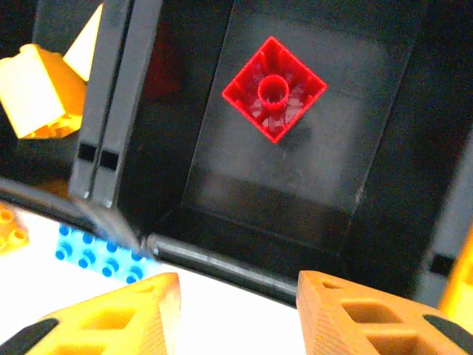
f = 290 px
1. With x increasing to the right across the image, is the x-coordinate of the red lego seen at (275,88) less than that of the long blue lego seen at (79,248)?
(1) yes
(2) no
2
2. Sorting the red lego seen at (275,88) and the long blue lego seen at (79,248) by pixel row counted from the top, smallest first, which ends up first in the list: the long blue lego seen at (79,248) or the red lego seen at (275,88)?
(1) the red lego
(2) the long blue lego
1
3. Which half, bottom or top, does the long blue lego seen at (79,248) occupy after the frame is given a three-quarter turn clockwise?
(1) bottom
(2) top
1
